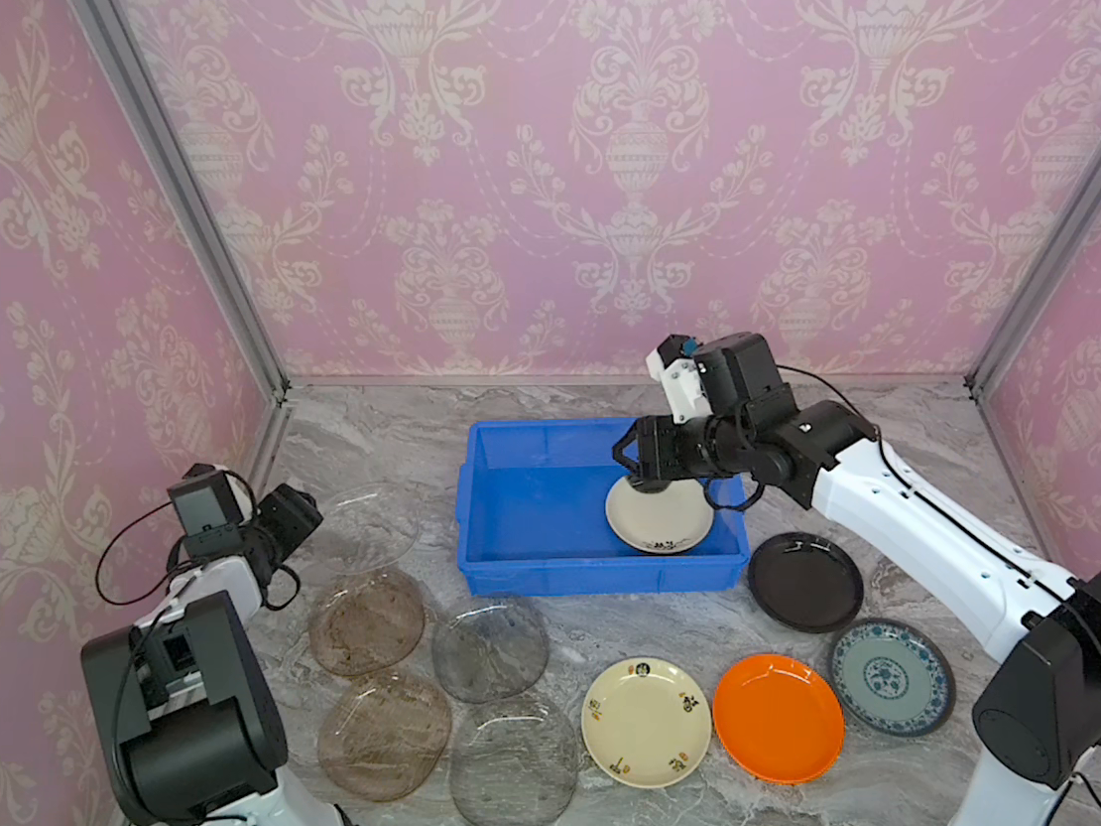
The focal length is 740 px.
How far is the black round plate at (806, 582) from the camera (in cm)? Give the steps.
Real size ≈ 14.7 cm
Edges: (764, 541), (847, 623)
Size in the image = sqrt((847 - 764)^2 + (623 - 541)^2) = 117 px
Depth = focal length * real size / size in the image = 740 * 14.7 / 117 = 93.0 cm
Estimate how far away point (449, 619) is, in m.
0.955
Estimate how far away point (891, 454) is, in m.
0.572
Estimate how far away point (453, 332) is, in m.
1.199
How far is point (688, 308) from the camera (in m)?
1.153
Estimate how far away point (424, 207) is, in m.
1.028
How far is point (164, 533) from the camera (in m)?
0.969
